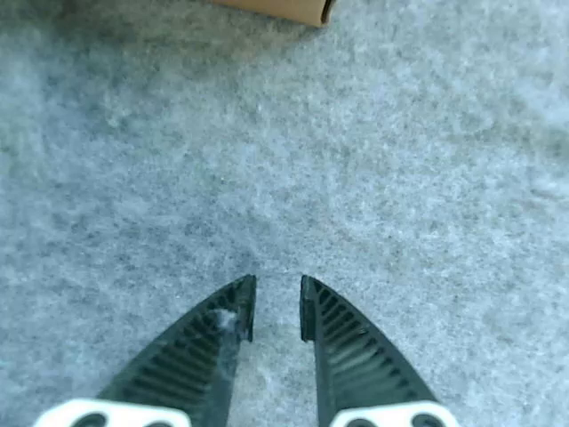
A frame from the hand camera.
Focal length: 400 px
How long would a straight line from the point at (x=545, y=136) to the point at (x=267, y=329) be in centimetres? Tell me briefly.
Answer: Around 12.0 cm, point to point.
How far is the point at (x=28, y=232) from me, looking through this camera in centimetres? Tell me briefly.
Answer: About 12.4 cm.
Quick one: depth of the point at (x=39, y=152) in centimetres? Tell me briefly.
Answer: Around 12.7 cm.
